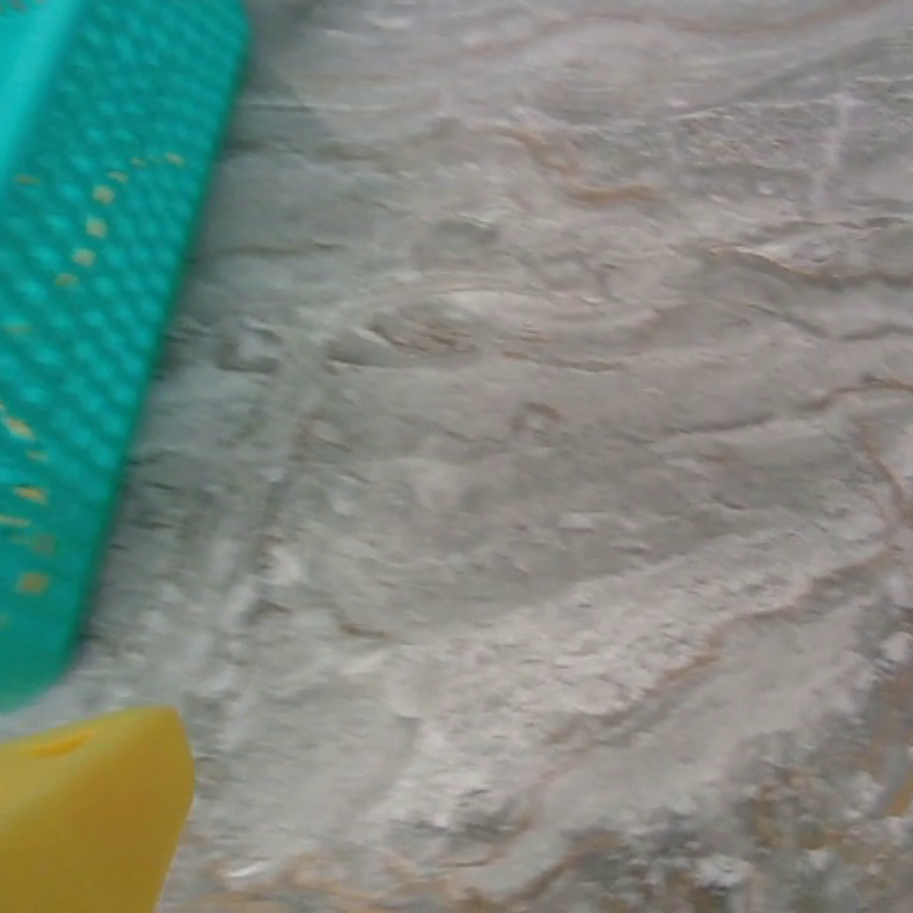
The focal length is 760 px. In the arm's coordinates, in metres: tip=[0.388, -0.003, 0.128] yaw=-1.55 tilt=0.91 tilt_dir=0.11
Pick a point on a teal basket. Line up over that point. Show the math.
Teal basket: pixel (83, 99)
Going straight down, the gripper lands at: (611, 782)
Gap right in the picture ≈ -0.125 m
Gap up in the picture ≈ 0.162 m
Picture right, in the arm's axes = (cos(yaw), sin(yaw)) = (cos(-1.55), sin(-1.55)) = (0.021, -1.000)
Picture up, in the arm's axes = (-sin(yaw), cos(yaw)) = (1.000, 0.021)
Move = gap right × picture right + gap up × picture up = -0.125 × (0.021, -1.000) + 0.162 × (1.000, 0.021) = (0.159, 0.128) m
Goal = tip + move = (0.388, -0.003) + (0.159, 0.128) = (0.547, 0.125) m
Length of the move = √(0.159² + 0.128²) = 0.204 m
Already lined up (within 0.02 m)? 0.204 ≥ 0.02, so no
